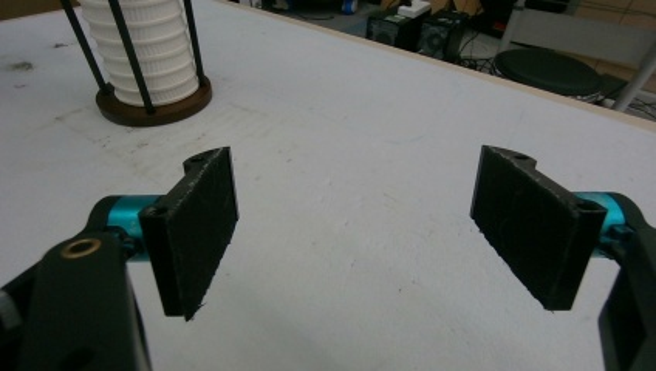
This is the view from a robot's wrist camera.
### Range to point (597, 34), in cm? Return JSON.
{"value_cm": 146.4}

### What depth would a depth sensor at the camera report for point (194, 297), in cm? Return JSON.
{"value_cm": 8.0}

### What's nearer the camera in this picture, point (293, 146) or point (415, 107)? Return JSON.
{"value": "point (293, 146)"}

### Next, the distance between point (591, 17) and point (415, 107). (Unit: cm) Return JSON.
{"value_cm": 192.5}

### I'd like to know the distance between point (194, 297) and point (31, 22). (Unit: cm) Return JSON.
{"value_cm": 62.3}

